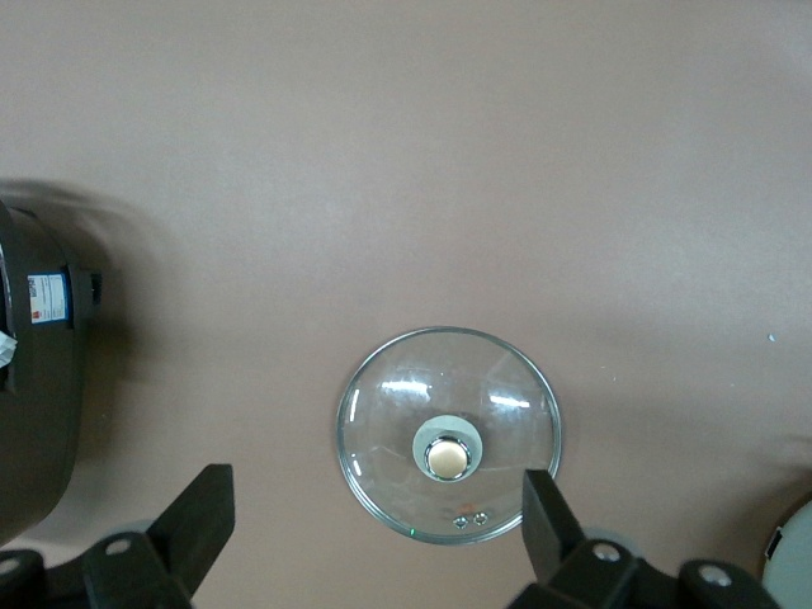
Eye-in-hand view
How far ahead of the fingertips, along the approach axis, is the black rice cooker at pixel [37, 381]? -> Around 10.9 inches.
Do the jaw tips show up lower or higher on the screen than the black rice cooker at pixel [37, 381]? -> Lower.
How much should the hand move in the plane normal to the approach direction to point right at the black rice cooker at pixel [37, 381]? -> 13.0 inches to the left, 1.1 inches down.
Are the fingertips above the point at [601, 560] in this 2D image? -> Yes.
